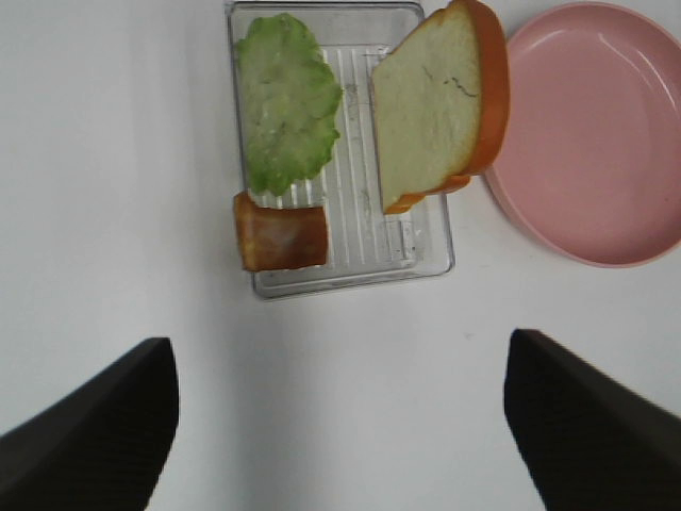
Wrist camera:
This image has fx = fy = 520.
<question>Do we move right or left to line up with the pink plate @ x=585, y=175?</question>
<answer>right</answer>
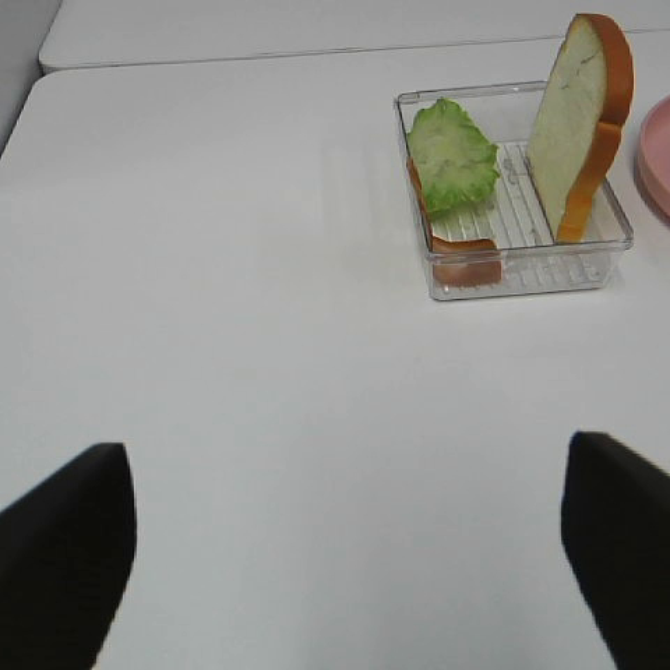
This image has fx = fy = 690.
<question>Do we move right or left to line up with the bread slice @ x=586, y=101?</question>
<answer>right</answer>
